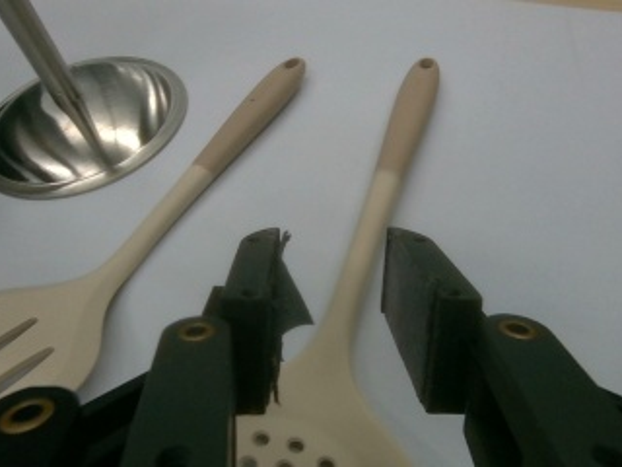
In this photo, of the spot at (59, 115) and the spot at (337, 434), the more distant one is the spot at (59, 115).
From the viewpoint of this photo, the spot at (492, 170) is 24.3 cm away.
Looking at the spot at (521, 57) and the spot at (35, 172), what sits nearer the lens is the spot at (35, 172).
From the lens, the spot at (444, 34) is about 32.4 cm away.
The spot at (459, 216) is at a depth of 22.6 cm.
